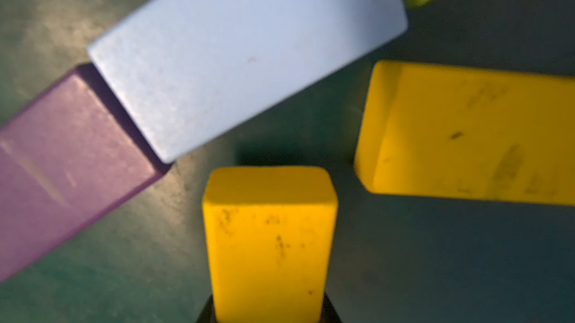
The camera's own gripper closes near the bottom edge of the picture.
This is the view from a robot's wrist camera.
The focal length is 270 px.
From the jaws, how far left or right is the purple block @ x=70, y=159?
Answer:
left 4.6 centimetres
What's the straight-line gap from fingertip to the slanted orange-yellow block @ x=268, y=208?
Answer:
5.5 centimetres
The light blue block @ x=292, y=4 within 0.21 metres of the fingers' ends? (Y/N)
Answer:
Y
